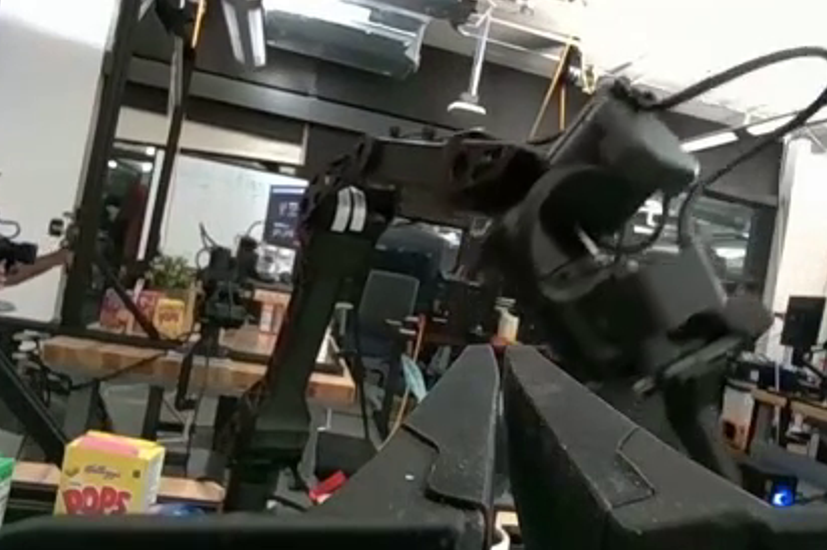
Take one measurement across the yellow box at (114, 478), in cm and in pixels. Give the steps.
True span ≈ 8.3 cm
Opposite edges: (63, 469), (158, 486)
Apparent span = √((158 − 63)² + (486 − 469)²) = 97 px
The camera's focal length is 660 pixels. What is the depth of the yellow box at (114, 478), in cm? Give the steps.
Distance = focal length × true span ÷ apparent span = 660 × 8.3 ÷ 97 = 56.5 cm
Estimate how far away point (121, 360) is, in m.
1.792
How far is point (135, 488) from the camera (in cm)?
57.9
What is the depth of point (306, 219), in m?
0.641
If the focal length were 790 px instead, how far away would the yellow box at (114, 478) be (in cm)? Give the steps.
Distance = focal length × true span ÷ apparent span = 790 × 8.3 ÷ 97 = 67.6 cm
